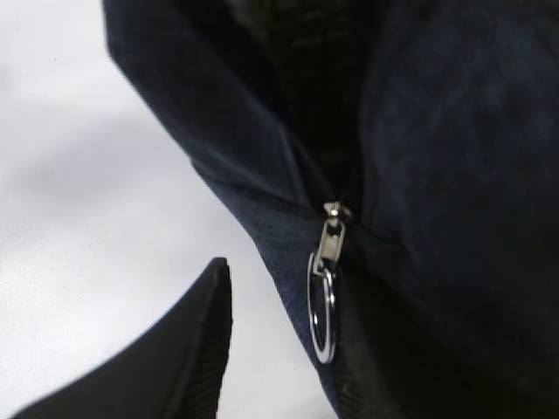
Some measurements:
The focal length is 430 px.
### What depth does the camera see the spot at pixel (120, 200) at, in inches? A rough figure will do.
~9 in.

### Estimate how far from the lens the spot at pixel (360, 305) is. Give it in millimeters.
~90 mm.

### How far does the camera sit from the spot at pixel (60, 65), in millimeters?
~314 mm.

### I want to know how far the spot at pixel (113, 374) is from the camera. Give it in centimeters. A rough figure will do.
~7 cm.

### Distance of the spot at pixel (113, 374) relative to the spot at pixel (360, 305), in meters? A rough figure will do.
~0.05 m.

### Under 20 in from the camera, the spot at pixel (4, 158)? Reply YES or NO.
YES.

